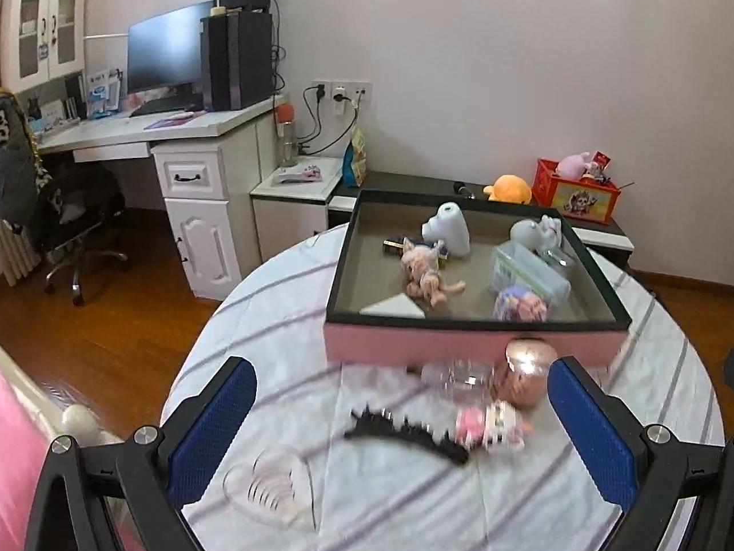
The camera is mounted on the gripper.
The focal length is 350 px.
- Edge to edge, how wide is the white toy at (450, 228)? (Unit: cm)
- I'd put it at 5.4 centimetres.
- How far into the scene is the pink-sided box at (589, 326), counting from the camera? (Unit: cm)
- I'd say 27.0 centimetres.
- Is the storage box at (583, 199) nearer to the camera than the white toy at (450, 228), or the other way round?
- Closer: the white toy
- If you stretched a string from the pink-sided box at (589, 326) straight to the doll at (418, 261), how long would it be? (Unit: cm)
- Roughly 17.4 centimetres in a straight line.
